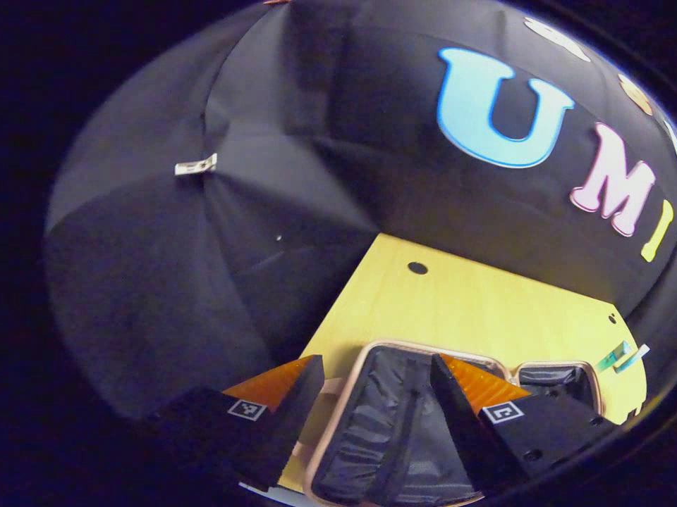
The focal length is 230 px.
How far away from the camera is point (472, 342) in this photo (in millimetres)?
339

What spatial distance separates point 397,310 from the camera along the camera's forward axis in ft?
1.336

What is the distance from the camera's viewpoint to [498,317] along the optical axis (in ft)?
1.299

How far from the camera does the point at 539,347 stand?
306 millimetres

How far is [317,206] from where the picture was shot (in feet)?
1.718

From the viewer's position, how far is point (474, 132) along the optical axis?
340 millimetres

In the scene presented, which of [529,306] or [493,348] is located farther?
[529,306]

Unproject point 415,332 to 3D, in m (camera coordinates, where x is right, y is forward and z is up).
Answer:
(0.129, 0.364, -0.158)

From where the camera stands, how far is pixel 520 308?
419 mm

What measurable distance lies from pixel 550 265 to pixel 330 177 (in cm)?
68.8

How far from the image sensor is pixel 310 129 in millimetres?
426

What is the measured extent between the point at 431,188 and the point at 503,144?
0.211 meters

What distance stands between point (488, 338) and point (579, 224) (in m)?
0.451

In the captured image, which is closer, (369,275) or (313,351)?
(313,351)

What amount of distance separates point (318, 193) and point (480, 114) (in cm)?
41.0

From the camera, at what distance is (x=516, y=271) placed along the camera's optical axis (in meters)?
0.533

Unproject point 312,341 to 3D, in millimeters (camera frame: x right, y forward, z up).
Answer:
(-47, 334, -154)

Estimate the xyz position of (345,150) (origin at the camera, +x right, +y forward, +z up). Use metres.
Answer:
(0.006, 0.469, 0.264)

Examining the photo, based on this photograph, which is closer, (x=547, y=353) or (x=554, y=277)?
(x=547, y=353)

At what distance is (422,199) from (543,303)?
488 mm

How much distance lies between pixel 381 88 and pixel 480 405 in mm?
539
